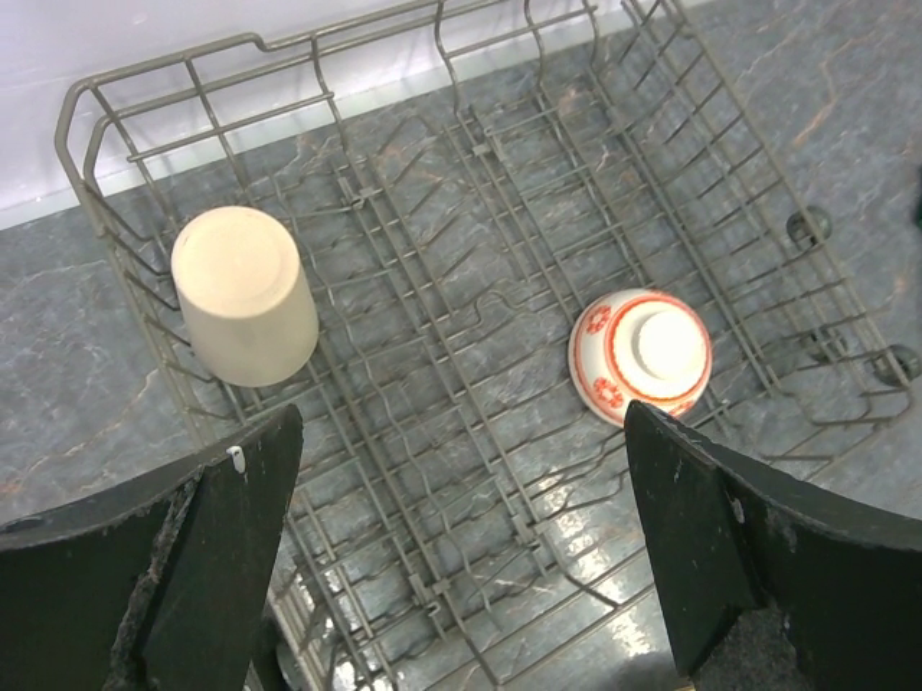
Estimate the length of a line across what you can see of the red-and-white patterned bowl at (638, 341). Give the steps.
Real size ≈ 10.3 cm
Opposite edges: (569, 366), (709, 345)
Size in the image = √((709 - 569)² + (366 - 345)²) = 142 px
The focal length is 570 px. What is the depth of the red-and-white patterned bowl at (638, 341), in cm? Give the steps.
Distance = focal length × real size / size in the image = 570 × 10.3 / 142 = 41.3 cm
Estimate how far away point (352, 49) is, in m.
0.422
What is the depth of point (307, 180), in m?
0.449
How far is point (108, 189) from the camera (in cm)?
42.0
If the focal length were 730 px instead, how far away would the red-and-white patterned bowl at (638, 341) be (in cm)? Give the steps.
Distance = focal length × real size / size in the image = 730 × 10.3 / 142 = 53.0 cm
